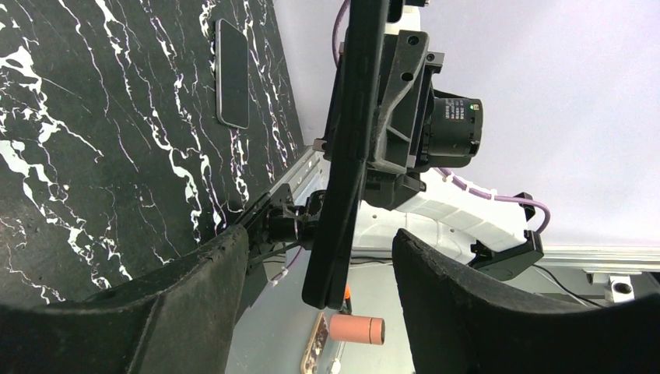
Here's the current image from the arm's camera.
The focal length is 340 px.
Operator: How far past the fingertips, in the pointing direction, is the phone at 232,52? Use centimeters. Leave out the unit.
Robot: 39.0
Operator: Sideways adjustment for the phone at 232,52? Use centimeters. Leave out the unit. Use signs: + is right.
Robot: -13.3
